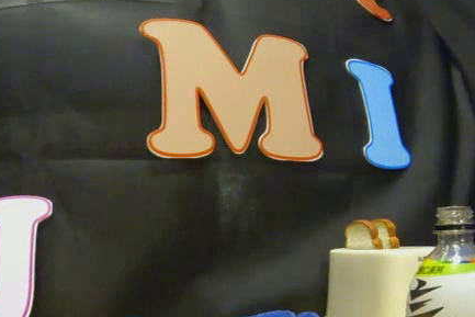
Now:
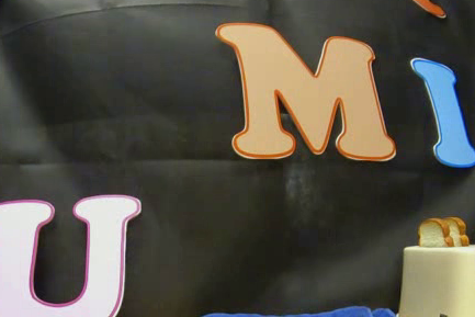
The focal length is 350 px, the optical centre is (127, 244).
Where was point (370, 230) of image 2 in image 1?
[293, 232]
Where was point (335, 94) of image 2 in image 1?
[260, 93]
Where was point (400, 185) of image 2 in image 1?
[327, 187]
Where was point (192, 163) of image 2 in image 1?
[107, 163]
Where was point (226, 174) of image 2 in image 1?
[141, 175]
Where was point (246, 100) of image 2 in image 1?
[164, 97]
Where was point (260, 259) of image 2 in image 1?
[176, 262]
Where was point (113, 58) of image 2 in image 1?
[33, 54]
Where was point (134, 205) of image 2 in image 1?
[45, 206]
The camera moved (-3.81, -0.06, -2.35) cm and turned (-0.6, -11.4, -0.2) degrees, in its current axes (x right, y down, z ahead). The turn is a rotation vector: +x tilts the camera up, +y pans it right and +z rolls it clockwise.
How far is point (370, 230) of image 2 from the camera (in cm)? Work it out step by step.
In image 1: (293, 232)
Lens distortion: too large to triangulate
Depth ≈ 58.0 cm
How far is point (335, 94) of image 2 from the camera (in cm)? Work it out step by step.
In image 1: (260, 93)
Lens distortion: too large to triangulate
Depth ≈ 54.9 cm
